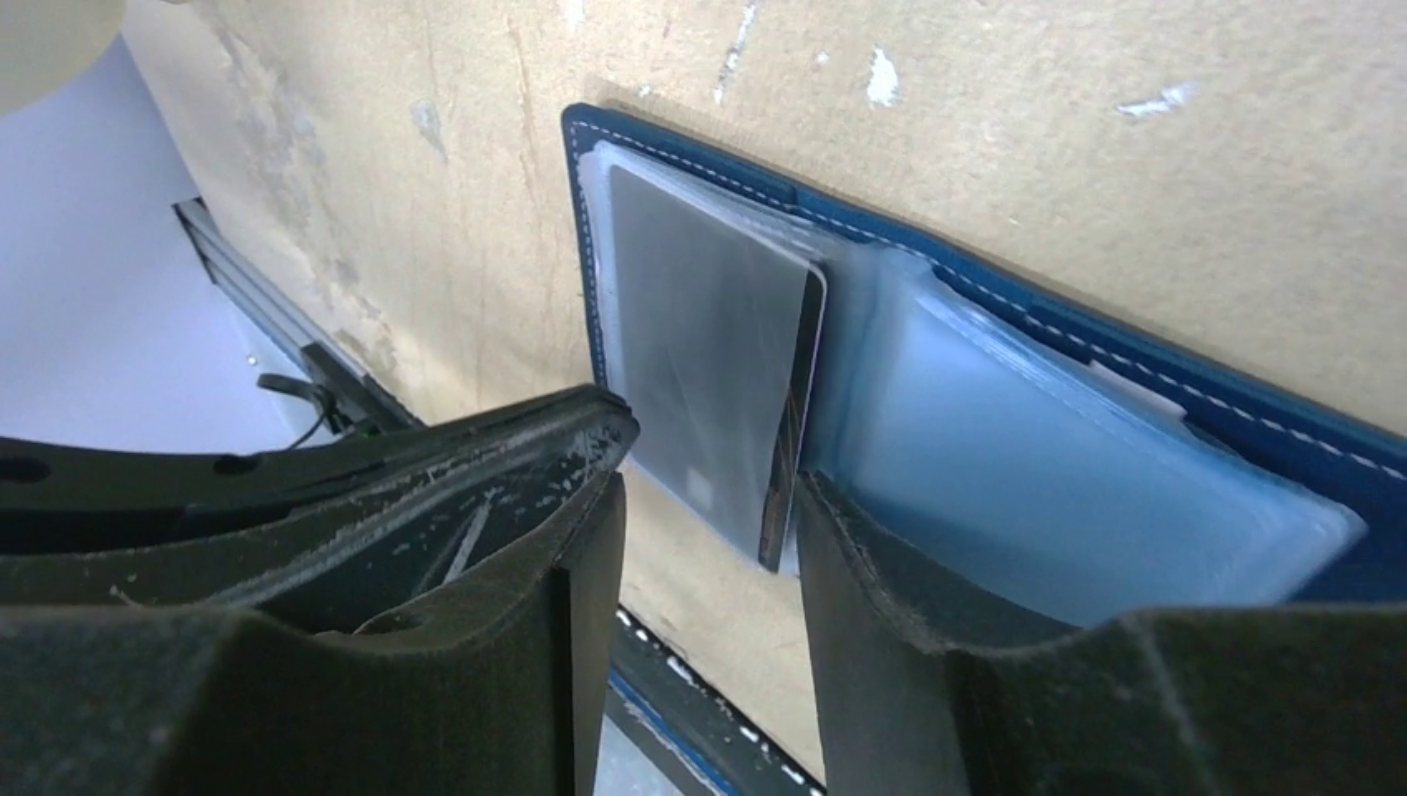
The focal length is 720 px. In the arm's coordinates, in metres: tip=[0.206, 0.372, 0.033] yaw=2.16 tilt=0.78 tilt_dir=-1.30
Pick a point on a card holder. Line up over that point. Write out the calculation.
Card holder: pixel (1306, 446)
Spot straight below the gripper: (743, 458)
Error right in the picture ≈ 0.082 m
Error up in the picture ≈ 0.050 m
Picture right, in the arm's axes = (cos(yaw), sin(yaw)) = (cos(2.16), sin(2.16)) = (-0.556, 0.831)
Picture up, in the arm's axes = (-sin(yaw), cos(yaw)) = (-0.831, -0.556)
Move = error right × picture right + error up × picture up = 0.082 × (-0.556, 0.831) + 0.050 × (-0.831, -0.556) = (-0.087, 0.040) m
Goal = tip + move = (0.206, 0.372) + (-0.087, 0.040) = (0.119, 0.412) m
Length of the move = √((-0.087)² + 0.040²) = 0.096 m
Lined up already (within 0.02 m)? 0.096 ≥ 0.02, so no
